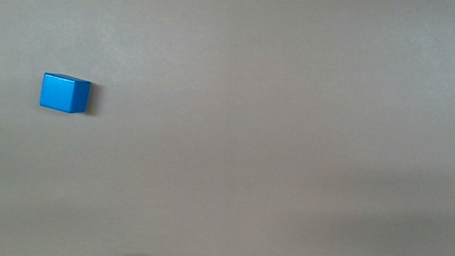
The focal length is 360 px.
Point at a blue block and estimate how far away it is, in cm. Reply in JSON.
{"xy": [64, 93], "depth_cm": 52.7}
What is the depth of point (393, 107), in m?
0.558
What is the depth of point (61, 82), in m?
0.524
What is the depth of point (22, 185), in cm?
60.4
